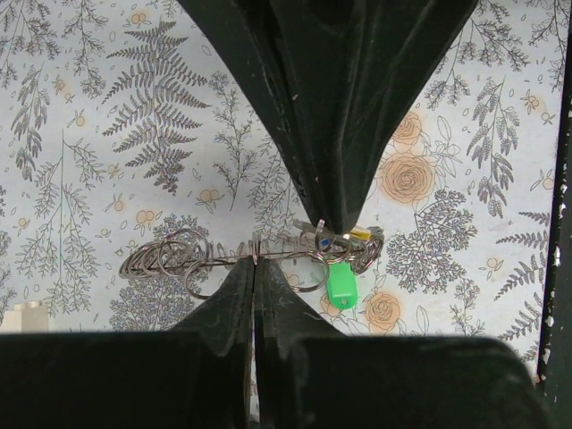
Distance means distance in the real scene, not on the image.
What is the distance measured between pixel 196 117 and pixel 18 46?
0.645 ft

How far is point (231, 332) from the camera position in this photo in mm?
75

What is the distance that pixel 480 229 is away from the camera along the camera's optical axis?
0.990 feet

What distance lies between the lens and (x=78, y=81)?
34.4 centimetres

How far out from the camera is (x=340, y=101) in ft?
0.258

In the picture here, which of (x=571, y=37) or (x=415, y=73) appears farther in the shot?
(x=571, y=37)

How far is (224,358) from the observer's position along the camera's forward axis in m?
0.042

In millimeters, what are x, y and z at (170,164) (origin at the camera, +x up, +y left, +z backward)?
(44, 101, -329)

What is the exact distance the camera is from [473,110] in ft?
1.015

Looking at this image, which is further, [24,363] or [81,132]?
[81,132]

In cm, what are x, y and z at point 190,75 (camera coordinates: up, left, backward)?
(12.2, 8.4, -33.4)

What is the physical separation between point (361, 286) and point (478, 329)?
92 mm

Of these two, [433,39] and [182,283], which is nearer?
[433,39]

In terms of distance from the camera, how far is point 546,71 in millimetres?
307

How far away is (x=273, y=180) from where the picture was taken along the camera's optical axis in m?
0.320

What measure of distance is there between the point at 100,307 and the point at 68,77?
21.4cm

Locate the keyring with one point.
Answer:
(180, 261)

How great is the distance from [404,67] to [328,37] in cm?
5.0
